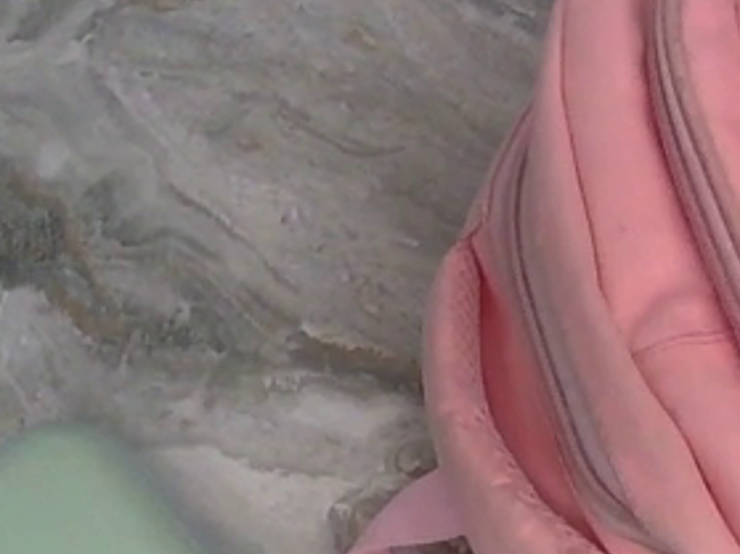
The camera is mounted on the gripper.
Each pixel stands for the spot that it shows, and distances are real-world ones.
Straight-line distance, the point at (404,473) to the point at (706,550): 135 millimeters.
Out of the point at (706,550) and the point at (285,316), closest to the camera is the point at (706,550).
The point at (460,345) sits 297 millimeters from the camera.
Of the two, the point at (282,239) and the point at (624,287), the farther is the point at (282,239).
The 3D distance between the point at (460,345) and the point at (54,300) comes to 147 millimeters.
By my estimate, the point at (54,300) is 368 millimeters from the camera.
